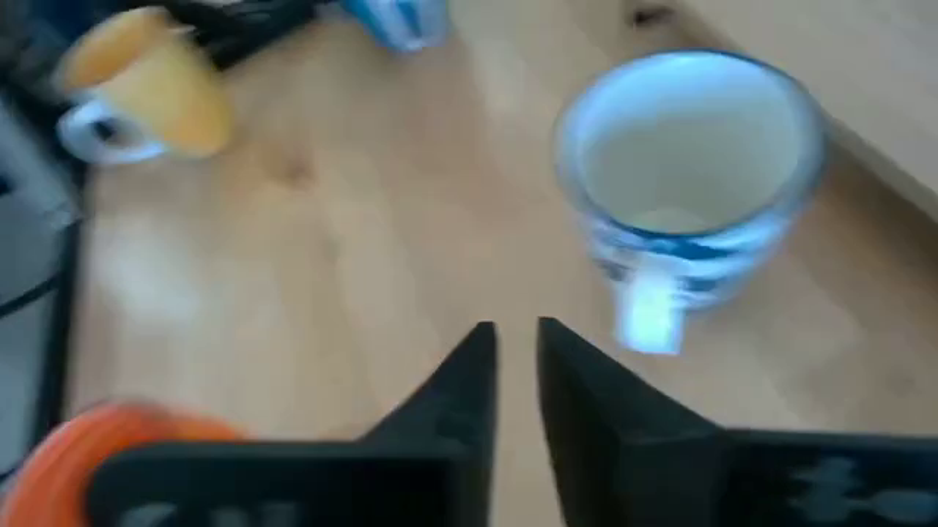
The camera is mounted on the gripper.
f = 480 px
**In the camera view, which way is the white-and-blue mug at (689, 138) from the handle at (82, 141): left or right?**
right

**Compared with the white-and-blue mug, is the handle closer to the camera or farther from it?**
farther

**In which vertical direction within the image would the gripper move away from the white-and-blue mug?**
down

